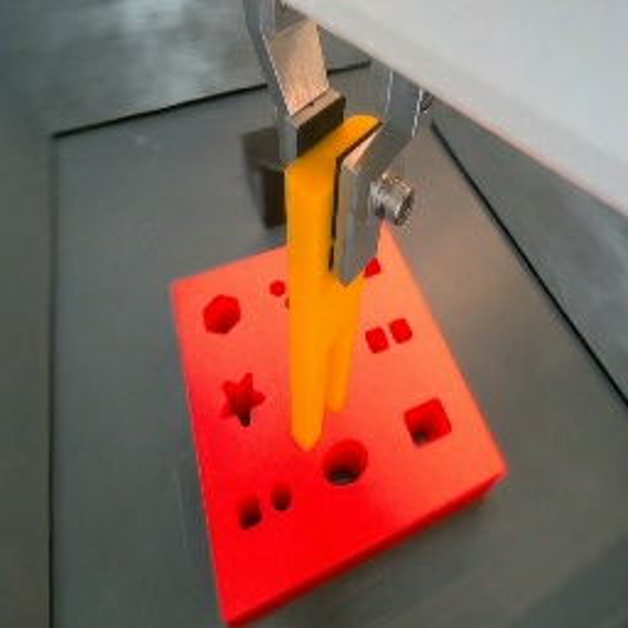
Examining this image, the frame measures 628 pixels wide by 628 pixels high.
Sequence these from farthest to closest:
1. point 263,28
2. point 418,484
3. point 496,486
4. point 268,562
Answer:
point 496,486, point 418,484, point 268,562, point 263,28

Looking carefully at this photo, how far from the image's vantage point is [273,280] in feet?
1.247

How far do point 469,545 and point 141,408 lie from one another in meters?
0.312

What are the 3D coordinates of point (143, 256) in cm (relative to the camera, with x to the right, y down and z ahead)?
(-19.4, -5.4, 45.6)

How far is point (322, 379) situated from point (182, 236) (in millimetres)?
337

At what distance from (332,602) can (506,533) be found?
0.156m

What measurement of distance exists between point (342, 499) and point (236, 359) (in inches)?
4.98

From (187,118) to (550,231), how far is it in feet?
1.674

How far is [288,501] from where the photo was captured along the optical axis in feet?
1.010

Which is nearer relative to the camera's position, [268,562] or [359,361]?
[268,562]

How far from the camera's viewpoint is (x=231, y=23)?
1.933 feet

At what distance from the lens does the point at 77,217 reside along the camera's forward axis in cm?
48.2

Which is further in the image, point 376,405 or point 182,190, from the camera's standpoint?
point 182,190

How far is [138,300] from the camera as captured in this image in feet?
1.398

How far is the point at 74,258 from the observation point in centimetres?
45.1

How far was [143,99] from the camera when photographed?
0.578 meters

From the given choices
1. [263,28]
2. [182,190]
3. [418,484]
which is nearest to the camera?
[263,28]

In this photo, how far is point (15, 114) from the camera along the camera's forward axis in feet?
1.652

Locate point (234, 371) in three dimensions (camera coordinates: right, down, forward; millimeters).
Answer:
(-63, 36, 334)

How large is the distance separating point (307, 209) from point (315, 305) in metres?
0.035

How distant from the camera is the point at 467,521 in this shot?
33.1cm

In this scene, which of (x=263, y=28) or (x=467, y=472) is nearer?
(x=263, y=28)

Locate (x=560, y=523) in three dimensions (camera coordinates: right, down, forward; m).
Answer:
(0.222, 0.136, 0.332)
